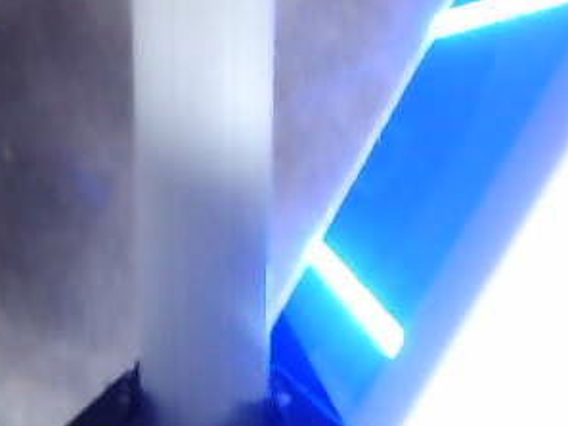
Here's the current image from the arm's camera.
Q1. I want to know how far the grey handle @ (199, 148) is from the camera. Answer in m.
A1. 0.105 m

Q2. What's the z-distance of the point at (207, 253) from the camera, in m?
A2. 0.107 m

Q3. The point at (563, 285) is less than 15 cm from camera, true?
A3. No

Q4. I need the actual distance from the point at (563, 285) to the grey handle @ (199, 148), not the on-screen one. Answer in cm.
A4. 12.9 cm

